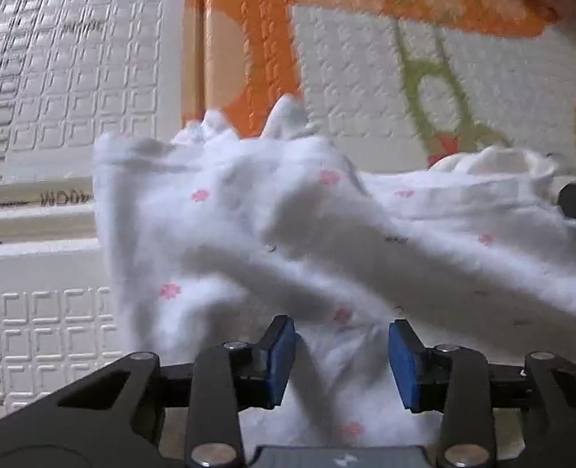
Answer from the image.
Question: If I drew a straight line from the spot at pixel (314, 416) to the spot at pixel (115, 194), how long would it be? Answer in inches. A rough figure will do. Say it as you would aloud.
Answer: five inches

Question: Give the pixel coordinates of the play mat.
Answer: (52, 102)

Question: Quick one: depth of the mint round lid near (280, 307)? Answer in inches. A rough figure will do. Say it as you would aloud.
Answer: no mint round lid in this image

